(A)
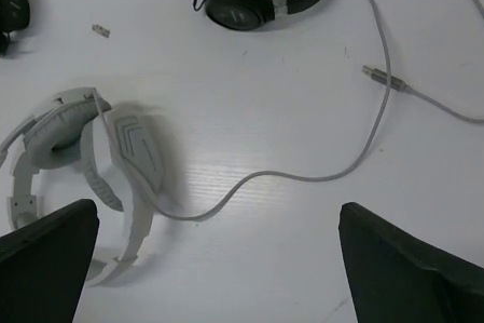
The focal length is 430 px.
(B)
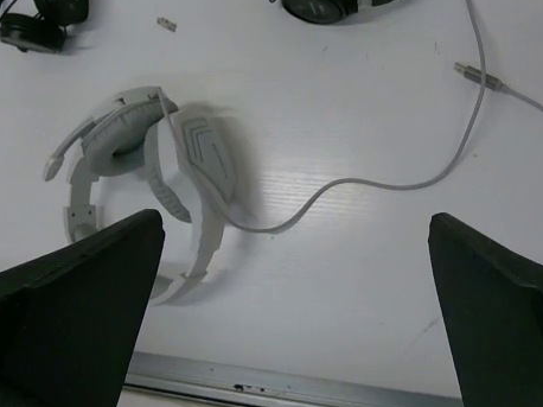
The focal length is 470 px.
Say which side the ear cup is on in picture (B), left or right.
left
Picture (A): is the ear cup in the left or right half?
left
